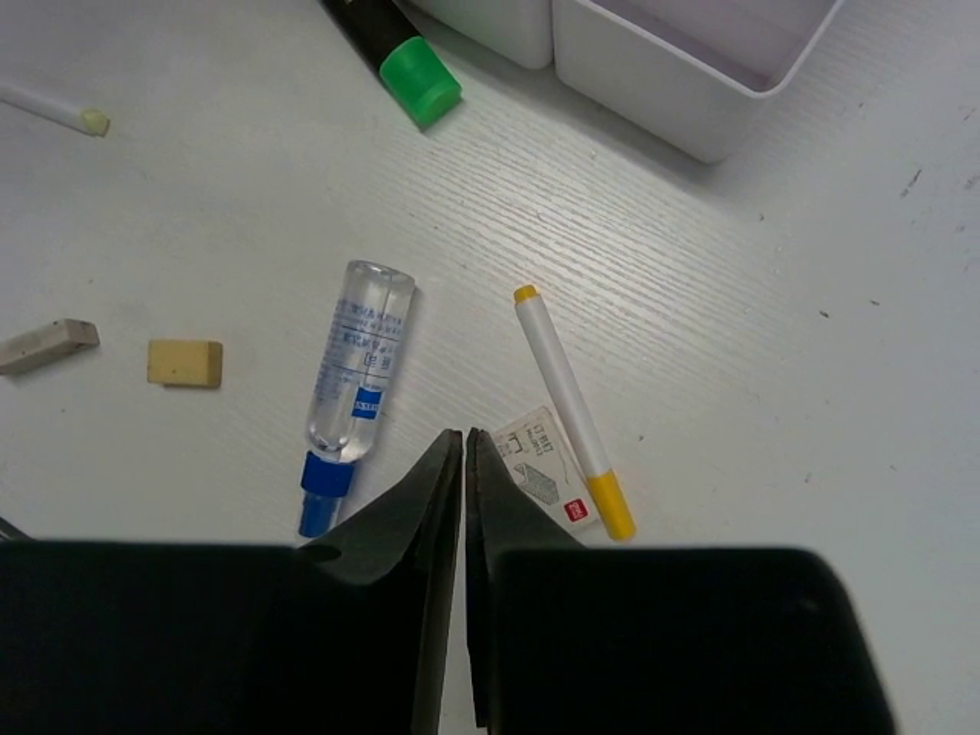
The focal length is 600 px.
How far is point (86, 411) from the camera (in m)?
0.312
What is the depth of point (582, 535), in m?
0.276
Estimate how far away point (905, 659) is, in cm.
26.0
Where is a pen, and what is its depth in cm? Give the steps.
Pixel: (392, 46)
Opposite edges: (371, 66), (417, 30)
Apparent size = √((417 − 371)² + (66 − 30)²) = 58 px
Actual size ≈ 2.7 cm
Distance = focal length × actual size ÷ apparent size = 600 × 2.7 ÷ 58 = 27.9 cm
